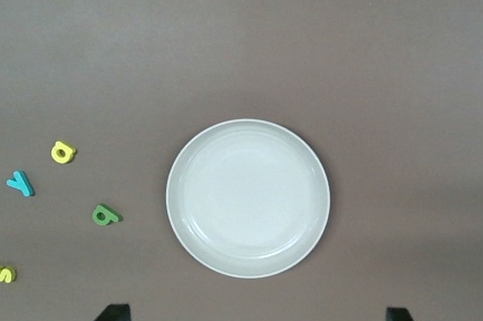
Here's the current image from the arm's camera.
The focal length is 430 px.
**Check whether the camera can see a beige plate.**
yes

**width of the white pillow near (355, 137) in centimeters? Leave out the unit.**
no white pillow in this image

